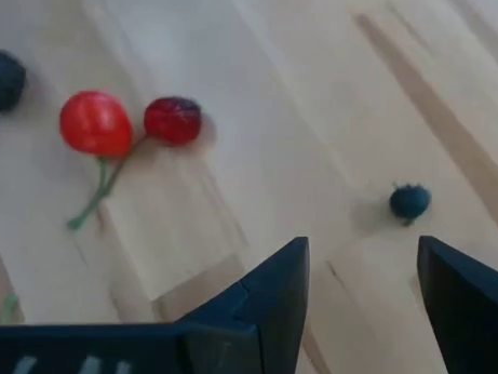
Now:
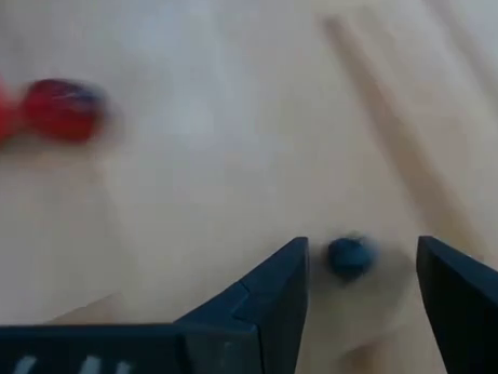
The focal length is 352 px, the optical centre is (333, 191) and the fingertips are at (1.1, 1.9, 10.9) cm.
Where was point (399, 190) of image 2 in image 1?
[440, 149]
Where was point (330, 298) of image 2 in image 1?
[397, 235]
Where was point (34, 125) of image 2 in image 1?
[153, 134]
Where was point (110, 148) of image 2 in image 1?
[210, 147]
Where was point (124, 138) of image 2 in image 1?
[218, 138]
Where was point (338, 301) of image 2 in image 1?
[404, 236]
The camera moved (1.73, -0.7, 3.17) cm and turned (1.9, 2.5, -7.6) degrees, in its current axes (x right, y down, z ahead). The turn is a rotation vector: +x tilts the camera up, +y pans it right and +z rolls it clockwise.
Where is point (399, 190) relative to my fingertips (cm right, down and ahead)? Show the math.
Same point in image 1: (440, 149)
Lens distortion: small
Without the rotation = (440, 149) rotated by (-1.9, -2.5, 7.6) degrees = (427, 174)
Parallax in x = 427 - 399 = 28 px
Pixels from centre = 427 - 333 = 94 px
Depth = (focal length · move right - pixels from centre · move ahead) / parallax = (352 · 1.73 - 94 · 3.17) / 28 = (608.96 - 297.98) / 28 = 310.98 / 28 = 11.1 cm
Right of the camera = (x - centre x) · depth / focal length = (399 - 333) · 11.1 / 352 = 2.1 cm
Down from the camera = (y - centre y) · depth / focal length = (190 - 191) · 11.1 / 352 = 0.0 cm
From the fingertips = (right, down, depth) - fingertips = (2.1, 0.0, 11.1) - (1.1, 1.9, 10.9) = (1.0, -1.9, 0.2) cm
Is that point where the fingertips would close? maybe
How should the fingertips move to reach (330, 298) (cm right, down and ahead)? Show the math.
Same point in image 1: (397, 235)
Lens distortion: small
Without the rotation = (397, 235) rotated by (-1.9, -2.5, 7.6) degrees = (374, 254)
Parallax in x = 374 - 330 = 44 px
Pixels from centre = 374 - 333 = 41 px
Depth = (focal length · move right - pixels from centre · move ahead) / parallax = (352 · 1.73 - 41 · 3.17) / 44 = (608.96 - 129.97) / 44 = 478.99 / 44 = 10.9 cm
Right of the camera = (x - centre x) · depth / focal length = (330 - 333) · 10.9 / 352 = -0.1 cm
Down from the camera = (y - centre y) · depth / focal length = (298 - 191) · 10.9 / 352 = 3.3 cm
From the fingertips = (right, down, depth) - fingertips = (-0.1, 3.3, 10.9) - (1.1, 1.9, 10.9) = (-1.2, 1.4, 0.0) cm
Is that point where the fingertips would close? maybe
